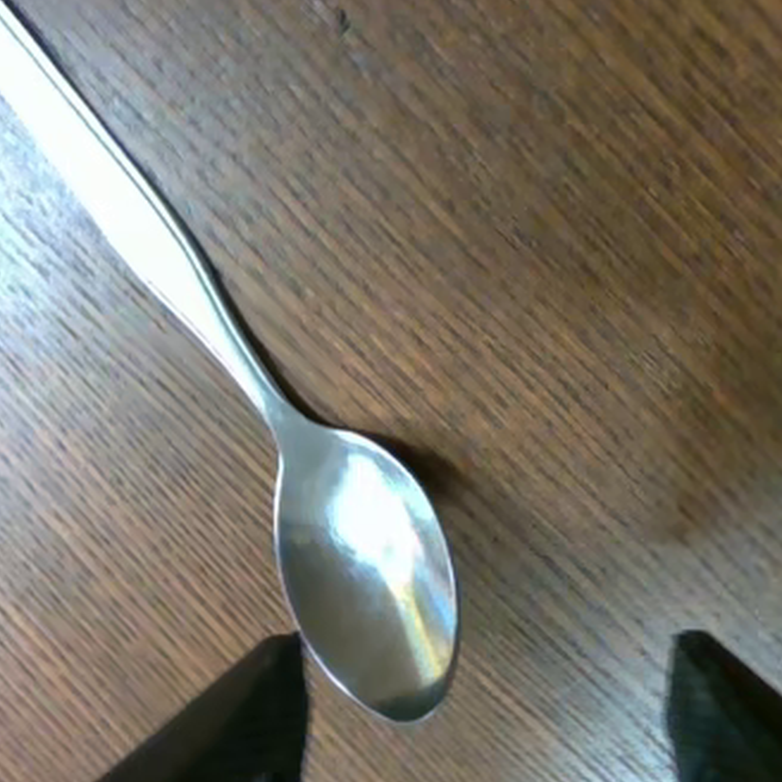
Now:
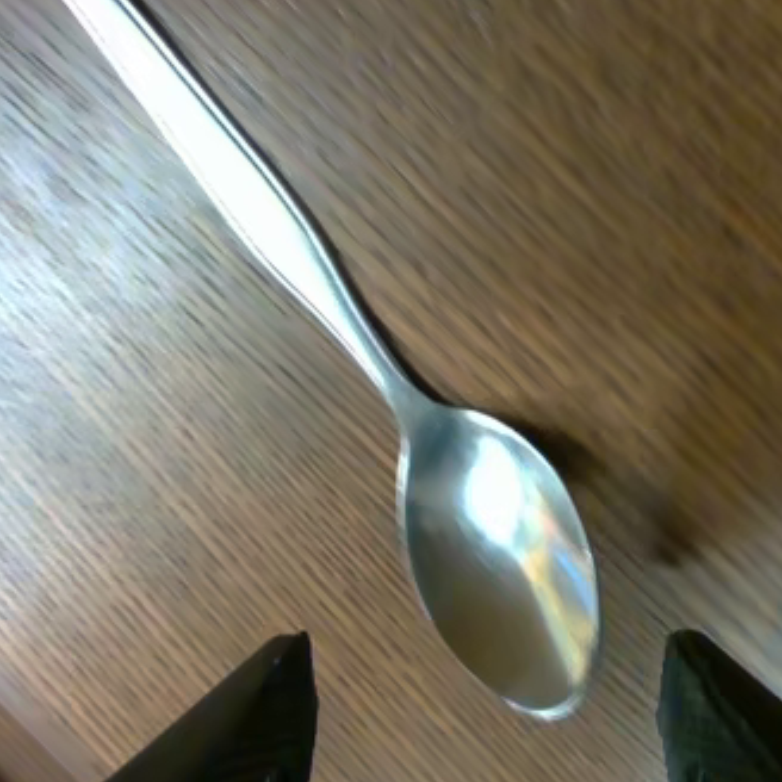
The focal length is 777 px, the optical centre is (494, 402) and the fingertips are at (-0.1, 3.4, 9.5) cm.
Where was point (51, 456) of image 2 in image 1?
out of view
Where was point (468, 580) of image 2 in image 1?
[337, 593]
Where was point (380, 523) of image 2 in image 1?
[256, 536]
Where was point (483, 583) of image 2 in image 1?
[352, 597]
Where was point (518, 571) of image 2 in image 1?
[384, 585]
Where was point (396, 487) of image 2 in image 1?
[273, 502]
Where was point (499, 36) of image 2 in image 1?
[376, 74]
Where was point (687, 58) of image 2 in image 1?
[551, 107]
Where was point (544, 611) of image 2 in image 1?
[407, 624]
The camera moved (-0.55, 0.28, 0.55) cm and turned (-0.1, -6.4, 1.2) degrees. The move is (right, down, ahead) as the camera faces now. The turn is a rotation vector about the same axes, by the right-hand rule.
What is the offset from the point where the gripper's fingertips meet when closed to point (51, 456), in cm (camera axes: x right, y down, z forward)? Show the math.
Match in image 1: out of view, so can't triangulate
Estimated depth ≈ 13.3 cm
Right of the camera = (x − centre x) × depth / focal length = (51 − 494) × 13.3 / 777 = -7.6 cm
Down from the camera = (y − centre y) × depth / focal length = (456 − 402) × 13.3 / 777 = 0.9 cm
Offset = (right, down, depth) − fingertips = (-7.6, 0.9, 13.3) − (-0.1, 3.4, 9.5) = (-7.5, -2.5, 3.8) cm
Between the fingers? no
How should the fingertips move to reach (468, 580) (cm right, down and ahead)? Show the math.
Match in image 1: (337, 593)
Lens distortion: small
With the camera's turn undone = (337, 593) rotated by (0.1, 6.4, -1.2) degrees = (430, 591)
Shift in x = 430 − 468 = -38 px
Pixels from centre = 430 − 494 = -64 px
Depth = (focal length × move right − pixels from centre × move ahead) / shift = (777 × (-0.55) − (-64) × 0.55) / (-38) = (-427.35 − (-35.2)) / (-38) = -392.15 / (-38) = 10.3 cm
Right of the camera = (x − centre x) × depth / focal length = (468 − 494) × 10.3 / 777 = -0.3 cm
Down from the camera = (y − centre y) × depth / focal length = (580 − 402) × 10.3 / 777 = 2.4 cm
Offset = (right, down, depth) − fingertips = (-0.3, 2.4, 10.3) − (-0.1, 3.4, 9.5) = (-0.2, -1.0, 0.8) cm
Between the fingers? maybe
